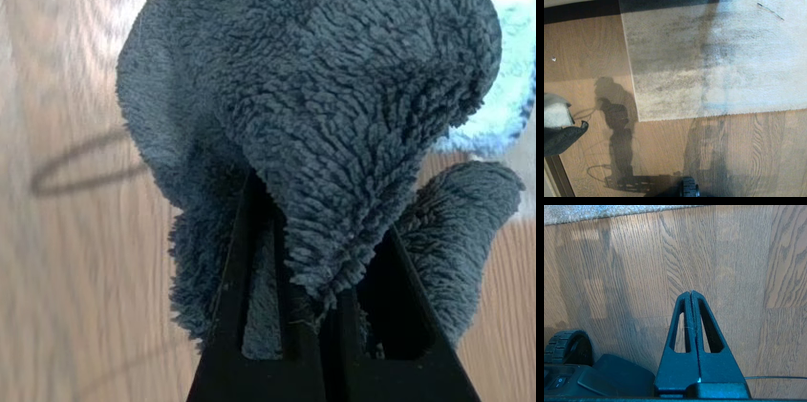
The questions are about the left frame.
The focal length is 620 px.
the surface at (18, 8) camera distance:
37.0 centimetres
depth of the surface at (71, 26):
37.4 centimetres
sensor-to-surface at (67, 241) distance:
41.9 centimetres
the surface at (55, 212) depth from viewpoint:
41.2 centimetres
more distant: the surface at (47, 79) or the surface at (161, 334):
The surface at (161, 334)
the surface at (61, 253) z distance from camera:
42.1 centimetres
